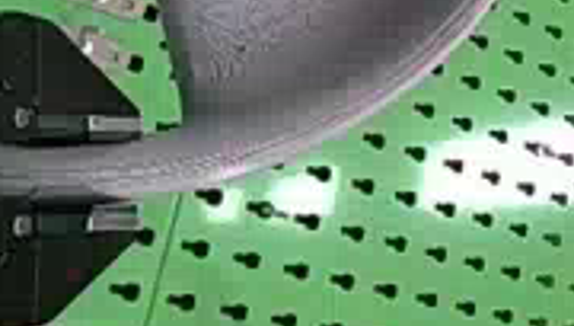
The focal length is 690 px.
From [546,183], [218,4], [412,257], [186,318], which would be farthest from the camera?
[546,183]

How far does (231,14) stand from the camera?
17.6 cm

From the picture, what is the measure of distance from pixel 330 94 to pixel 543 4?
0.714 m

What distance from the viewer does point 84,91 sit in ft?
0.465

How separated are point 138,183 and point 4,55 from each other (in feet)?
0.122

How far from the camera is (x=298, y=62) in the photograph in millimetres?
181

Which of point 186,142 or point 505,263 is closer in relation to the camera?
point 186,142

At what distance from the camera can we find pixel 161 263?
64.9 centimetres

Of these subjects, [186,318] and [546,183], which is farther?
[546,183]

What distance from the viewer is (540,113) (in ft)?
2.631

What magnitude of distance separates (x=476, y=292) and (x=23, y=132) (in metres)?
0.672

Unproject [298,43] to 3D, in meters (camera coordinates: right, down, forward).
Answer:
(0.004, -0.031, 0.181)

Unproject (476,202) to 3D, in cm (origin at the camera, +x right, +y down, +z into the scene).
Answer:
(21.1, 4.4, 74.5)

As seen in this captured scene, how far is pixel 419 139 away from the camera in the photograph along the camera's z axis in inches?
28.81

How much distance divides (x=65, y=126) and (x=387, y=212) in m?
0.596

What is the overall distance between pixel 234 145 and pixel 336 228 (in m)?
0.546

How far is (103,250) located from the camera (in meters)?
0.149

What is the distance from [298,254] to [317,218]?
1.80 inches

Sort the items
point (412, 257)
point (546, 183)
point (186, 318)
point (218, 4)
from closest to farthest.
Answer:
point (218, 4) < point (186, 318) < point (412, 257) < point (546, 183)

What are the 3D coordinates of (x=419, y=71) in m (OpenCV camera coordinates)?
(0.034, -0.023, 0.175)

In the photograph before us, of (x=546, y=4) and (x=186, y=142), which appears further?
(x=546, y=4)

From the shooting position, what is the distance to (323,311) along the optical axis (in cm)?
68.5

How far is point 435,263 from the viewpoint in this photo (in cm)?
72.3
